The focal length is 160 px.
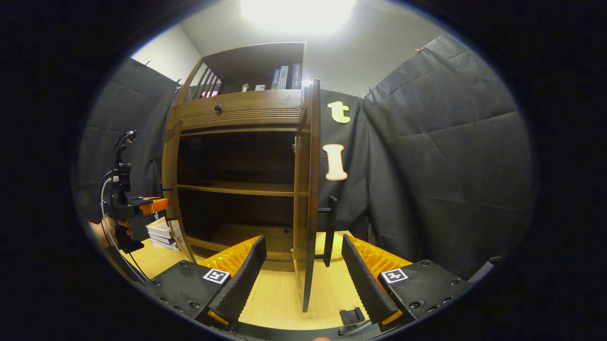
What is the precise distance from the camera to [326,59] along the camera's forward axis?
3.725 ft

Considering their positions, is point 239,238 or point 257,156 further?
point 257,156

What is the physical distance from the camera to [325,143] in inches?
46.29

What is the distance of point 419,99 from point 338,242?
2.992 feet

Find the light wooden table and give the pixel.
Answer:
(280, 303)

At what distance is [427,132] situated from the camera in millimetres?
521

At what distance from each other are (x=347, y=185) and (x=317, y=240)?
0.636 m

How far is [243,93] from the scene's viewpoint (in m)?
0.440

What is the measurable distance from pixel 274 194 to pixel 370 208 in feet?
2.772

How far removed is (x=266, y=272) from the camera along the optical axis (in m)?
0.497

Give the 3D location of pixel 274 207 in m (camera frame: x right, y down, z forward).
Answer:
(-0.169, 0.214, 0.836)

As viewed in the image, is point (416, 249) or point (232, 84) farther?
point (232, 84)

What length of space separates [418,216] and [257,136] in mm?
841

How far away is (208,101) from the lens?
43.0cm

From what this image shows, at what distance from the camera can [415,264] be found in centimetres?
6.1

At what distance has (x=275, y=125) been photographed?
0.440 m

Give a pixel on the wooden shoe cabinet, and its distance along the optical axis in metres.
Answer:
[237, 111], 0.436 metres

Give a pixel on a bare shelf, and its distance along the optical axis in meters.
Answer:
(237, 188), 0.464 meters

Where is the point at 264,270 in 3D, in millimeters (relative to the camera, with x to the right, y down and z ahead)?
(-171, 466, 510)

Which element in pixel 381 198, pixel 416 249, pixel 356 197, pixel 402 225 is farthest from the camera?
pixel 356 197
